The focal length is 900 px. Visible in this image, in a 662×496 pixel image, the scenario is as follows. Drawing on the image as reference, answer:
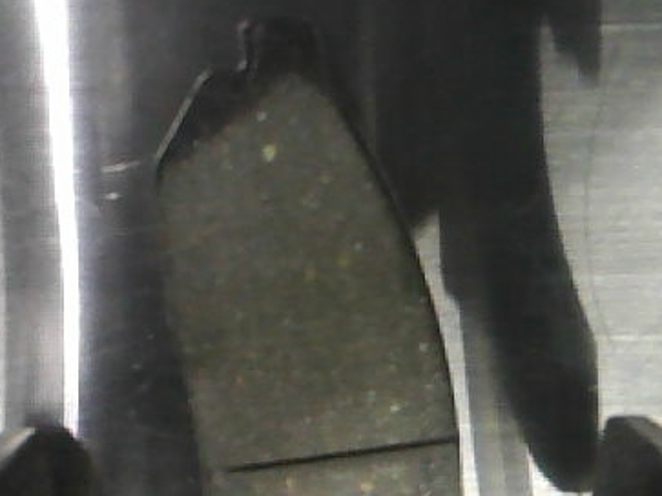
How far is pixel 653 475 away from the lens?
10.5cm

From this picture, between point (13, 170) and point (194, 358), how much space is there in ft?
0.12

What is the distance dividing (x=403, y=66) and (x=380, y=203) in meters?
0.02

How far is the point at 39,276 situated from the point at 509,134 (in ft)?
0.22

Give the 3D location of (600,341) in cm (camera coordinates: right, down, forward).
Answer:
(4.0, 1.4, 13.3)

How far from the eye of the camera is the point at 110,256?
0.12 meters

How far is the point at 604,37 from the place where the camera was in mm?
126

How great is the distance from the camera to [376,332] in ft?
0.41

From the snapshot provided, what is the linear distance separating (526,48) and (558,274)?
0.03 m

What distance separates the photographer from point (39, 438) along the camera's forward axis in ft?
0.39

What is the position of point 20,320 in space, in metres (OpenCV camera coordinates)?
(-0.043, 0.010, 0.126)

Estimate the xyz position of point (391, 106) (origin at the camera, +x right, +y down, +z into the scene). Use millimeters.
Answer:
(8, -19, 123)

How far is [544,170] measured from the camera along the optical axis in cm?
12.8

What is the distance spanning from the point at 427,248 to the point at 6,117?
2.36 inches

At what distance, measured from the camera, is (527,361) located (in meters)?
0.13

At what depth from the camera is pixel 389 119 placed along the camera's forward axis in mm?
123

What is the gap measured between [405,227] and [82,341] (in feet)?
0.16

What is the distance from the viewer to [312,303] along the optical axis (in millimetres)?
123
